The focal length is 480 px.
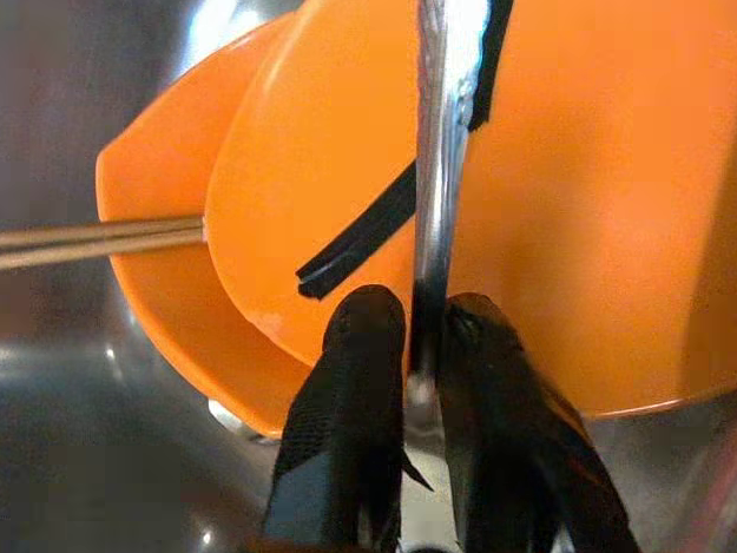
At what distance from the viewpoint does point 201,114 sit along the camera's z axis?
236mm

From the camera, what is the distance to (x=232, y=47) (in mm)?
237

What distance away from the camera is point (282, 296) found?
0.705 feet

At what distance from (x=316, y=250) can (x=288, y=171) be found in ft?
0.133

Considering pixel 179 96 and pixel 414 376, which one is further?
pixel 179 96

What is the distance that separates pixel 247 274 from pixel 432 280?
0.151 meters

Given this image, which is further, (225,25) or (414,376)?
(225,25)

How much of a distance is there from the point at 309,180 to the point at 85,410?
185mm

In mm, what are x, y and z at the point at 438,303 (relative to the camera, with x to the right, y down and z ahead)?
(13, 5, 86)

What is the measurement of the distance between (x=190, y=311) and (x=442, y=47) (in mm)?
179

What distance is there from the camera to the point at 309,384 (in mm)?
68

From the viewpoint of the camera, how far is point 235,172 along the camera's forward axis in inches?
8.91

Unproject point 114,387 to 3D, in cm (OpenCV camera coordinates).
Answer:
(-15.3, 6.7, 28.6)

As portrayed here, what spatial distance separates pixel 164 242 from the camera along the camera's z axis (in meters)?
0.220

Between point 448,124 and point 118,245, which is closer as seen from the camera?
point 448,124

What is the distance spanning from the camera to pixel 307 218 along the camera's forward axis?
8.60 inches

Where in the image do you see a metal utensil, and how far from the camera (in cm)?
(442, 122), 7.1 cm

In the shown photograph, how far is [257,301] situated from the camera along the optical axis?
21.6 cm
